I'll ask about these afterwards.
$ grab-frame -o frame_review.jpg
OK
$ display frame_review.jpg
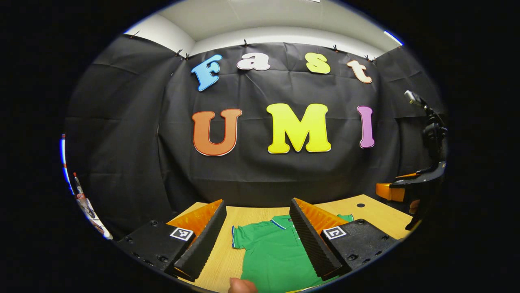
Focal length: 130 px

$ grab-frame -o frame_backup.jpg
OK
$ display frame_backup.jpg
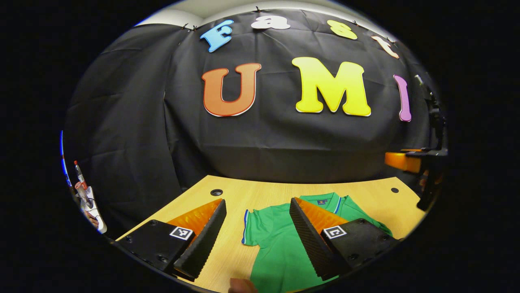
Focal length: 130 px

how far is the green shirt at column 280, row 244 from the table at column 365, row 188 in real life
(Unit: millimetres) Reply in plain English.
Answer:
The estimated distance from the green shirt at column 280, row 244 to the table at column 365, row 188 is 437 mm.
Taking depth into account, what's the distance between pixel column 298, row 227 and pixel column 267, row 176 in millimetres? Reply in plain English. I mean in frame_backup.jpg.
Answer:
The estimated distance from pixel column 267, row 176 to pixel column 298, row 227 is 455 mm.
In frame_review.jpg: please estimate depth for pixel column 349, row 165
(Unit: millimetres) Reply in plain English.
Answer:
From where the picture was taken, pixel column 349, row 165 is about 579 mm away.
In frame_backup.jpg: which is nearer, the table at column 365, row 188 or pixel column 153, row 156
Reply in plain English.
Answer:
The nearer to the camera, of the table at column 365, row 188 and pixel column 153, row 156, is the table at column 365, row 188.
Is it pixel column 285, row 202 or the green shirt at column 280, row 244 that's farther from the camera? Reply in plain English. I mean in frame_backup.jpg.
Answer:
Between pixel column 285, row 202 and the green shirt at column 280, row 244, the greater distance from the camera belongs to pixel column 285, row 202.
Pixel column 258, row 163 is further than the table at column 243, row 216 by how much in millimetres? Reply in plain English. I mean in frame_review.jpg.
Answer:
The distance from the camera to pixel column 258, row 163 exceeds that to the table at column 243, row 216 by 111 mm.
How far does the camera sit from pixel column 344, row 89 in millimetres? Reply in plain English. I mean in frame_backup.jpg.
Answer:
From the lens, pixel column 344, row 89 is about 390 mm away.
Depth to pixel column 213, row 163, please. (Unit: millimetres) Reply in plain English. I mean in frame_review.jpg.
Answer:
Pixel column 213, row 163 has a depth from the camera of 660 mm.
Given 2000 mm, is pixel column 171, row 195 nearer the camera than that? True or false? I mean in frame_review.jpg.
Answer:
True.
